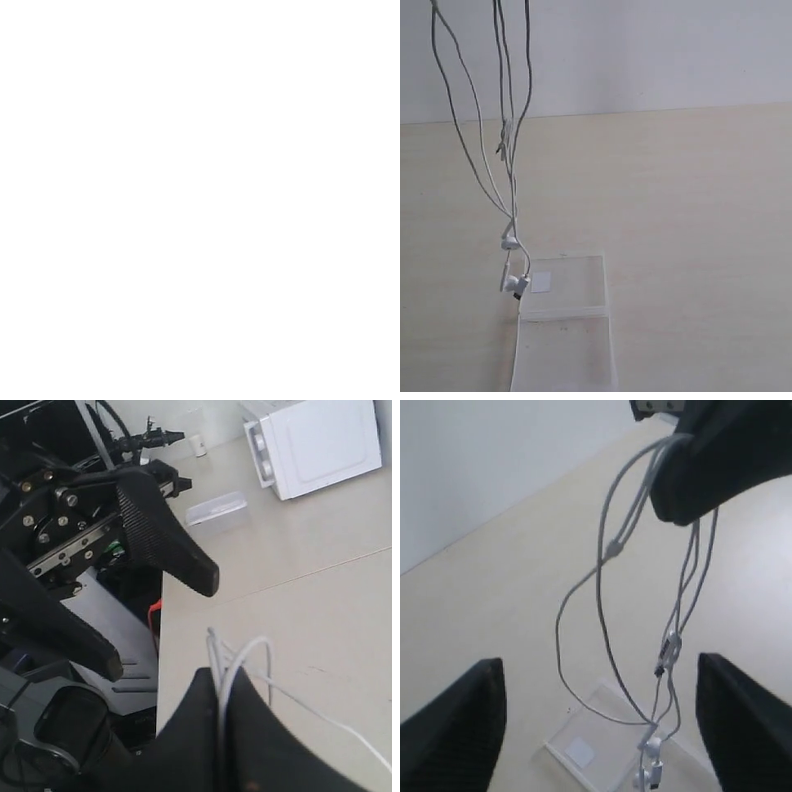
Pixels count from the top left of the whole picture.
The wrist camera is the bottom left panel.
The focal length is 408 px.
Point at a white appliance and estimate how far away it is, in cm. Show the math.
Location: (314, 446)
Edge pixels: (252, 451), (377, 433)
Span in the image = sqrt((377 - 252)^2 + (451 - 433)^2) = 126 px
Physical span ≈ 34.7 cm
Depth = focal length * physical span / span in the image = 408 * 34.7 / 126 = 112.4 cm
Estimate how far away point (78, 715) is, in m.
0.501
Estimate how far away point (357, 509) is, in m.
1.052
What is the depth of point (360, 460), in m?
1.185
